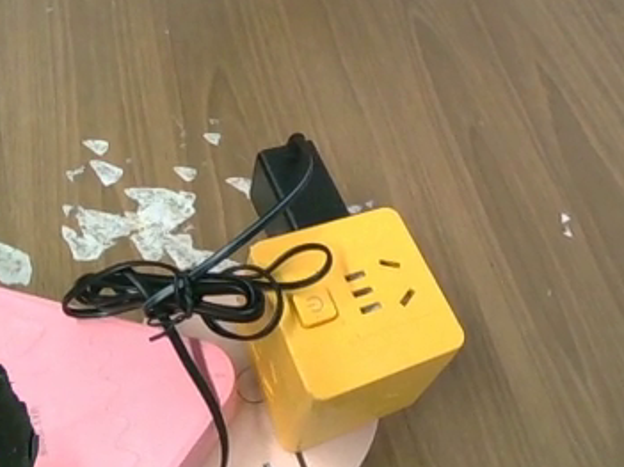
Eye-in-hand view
> By how much should the gripper move forward to bring its tips level with the black adapter seen at (281, 167)?
7.0 inches
> By how much should the gripper move forward to bring its tips level with the yellow block seen at (363, 338)?
4.2 inches
> How far apart sideways are the gripper tips and the black adapter seen at (281, 167), and in what direction?
left: 1.1 inches
> State the lateral offset of the yellow block seen at (363, 338) with respect to the gripper tips.
right: 0.1 inches
